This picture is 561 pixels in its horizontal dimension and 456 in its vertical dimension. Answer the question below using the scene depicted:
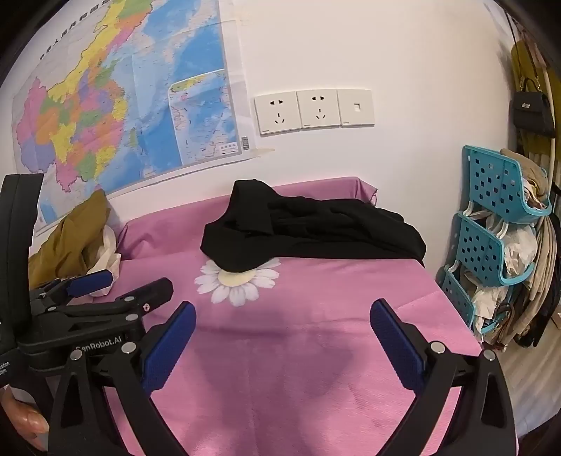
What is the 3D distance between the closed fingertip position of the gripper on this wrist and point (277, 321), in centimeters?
15.4

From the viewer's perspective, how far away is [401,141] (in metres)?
0.448

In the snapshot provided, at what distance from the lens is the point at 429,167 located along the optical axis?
48.3 cm

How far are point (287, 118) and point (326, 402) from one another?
0.479 meters

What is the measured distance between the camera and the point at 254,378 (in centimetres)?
20.0

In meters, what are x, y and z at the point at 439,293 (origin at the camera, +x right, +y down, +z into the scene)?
(0.234, 0.080, 0.245)

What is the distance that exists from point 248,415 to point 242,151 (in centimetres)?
45.7

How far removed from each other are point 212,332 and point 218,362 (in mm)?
49

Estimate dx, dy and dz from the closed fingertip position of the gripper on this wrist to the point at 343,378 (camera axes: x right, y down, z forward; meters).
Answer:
(0.065, 0.108, 0.054)

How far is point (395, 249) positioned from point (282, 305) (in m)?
0.209

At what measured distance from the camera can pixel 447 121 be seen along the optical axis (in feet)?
1.366

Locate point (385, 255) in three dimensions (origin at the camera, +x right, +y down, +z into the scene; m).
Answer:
(0.178, 0.027, 0.331)

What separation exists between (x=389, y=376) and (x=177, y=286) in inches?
13.83

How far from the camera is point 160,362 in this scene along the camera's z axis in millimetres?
67

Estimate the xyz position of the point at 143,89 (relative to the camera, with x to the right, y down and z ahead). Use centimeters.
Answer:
(-30.4, -33.4, 32.7)

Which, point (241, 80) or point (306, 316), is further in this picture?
point (241, 80)

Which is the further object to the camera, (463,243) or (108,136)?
(463,243)

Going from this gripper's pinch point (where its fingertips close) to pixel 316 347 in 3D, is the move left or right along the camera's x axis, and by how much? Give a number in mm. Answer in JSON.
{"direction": "right", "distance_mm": 41}

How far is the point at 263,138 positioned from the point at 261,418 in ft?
1.549

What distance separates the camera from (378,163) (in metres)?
0.474

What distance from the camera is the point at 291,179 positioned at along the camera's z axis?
0.476 meters

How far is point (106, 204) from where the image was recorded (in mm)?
406

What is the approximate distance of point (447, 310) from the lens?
0.217 metres

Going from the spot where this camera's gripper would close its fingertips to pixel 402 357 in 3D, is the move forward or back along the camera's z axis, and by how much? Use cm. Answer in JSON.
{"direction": "back", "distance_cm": 5.9}

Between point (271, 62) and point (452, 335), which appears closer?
point (452, 335)

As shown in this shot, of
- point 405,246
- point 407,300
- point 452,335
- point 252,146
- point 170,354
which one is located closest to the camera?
point 170,354

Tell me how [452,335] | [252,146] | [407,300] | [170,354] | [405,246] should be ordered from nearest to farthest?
1. [170,354]
2. [452,335]
3. [407,300]
4. [405,246]
5. [252,146]
